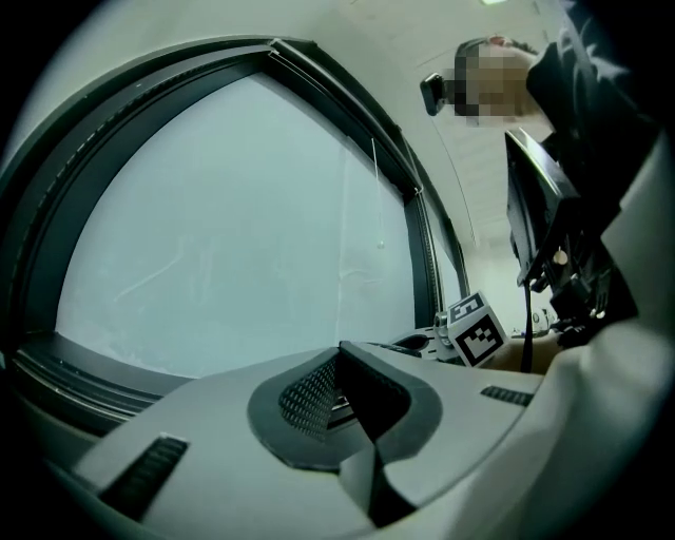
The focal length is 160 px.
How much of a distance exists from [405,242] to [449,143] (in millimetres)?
1386

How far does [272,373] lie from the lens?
0.068 meters

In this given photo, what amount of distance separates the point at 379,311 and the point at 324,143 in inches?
19.07

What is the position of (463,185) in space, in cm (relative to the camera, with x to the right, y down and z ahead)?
(144.6, -97.9, 143.7)

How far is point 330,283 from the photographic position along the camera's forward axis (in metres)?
0.298

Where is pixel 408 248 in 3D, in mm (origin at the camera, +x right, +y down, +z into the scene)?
(289, -87, 624)

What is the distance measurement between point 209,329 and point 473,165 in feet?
7.632

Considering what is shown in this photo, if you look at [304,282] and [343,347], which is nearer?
[343,347]

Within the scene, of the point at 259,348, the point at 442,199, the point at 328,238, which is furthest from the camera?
the point at 442,199

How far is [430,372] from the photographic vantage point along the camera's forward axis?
2.54 inches

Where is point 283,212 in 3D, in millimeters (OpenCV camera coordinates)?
(-95, -97, 255)

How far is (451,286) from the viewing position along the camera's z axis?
1.266m

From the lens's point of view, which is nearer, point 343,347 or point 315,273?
point 343,347

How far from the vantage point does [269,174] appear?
248 millimetres

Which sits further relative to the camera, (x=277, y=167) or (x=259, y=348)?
(x=277, y=167)

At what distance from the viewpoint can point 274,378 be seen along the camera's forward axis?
6.4 centimetres

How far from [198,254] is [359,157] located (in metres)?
0.575

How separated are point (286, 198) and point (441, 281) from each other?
59.4cm

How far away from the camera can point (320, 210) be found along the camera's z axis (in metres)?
0.318

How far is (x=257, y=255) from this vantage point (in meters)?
0.212

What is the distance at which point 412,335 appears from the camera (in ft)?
0.830

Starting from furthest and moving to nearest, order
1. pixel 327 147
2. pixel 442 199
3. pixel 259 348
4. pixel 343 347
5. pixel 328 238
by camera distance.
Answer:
pixel 442 199 → pixel 327 147 → pixel 328 238 → pixel 259 348 → pixel 343 347

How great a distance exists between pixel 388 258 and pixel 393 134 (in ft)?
3.940
